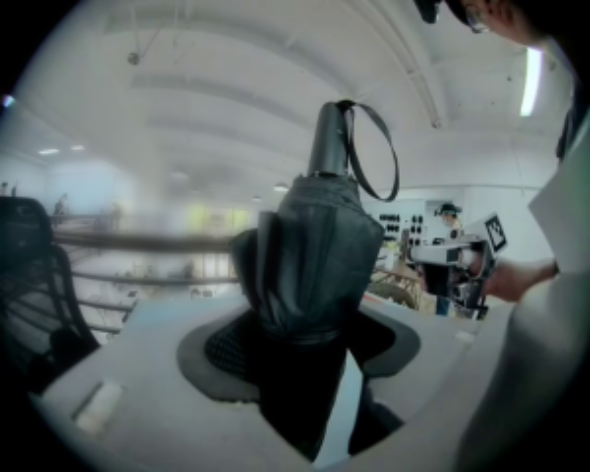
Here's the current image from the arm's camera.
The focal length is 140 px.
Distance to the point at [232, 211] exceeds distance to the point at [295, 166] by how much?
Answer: approximately 1.83 m
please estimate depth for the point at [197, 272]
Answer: approximately 6.72 m
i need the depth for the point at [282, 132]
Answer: approximately 3.36 m
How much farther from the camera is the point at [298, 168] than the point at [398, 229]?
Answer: approximately 1.17 m
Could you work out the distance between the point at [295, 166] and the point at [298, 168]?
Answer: approximately 0.19 m
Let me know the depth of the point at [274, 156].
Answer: approximately 4.58 m
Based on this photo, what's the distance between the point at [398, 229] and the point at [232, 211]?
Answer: approximately 7.58 m
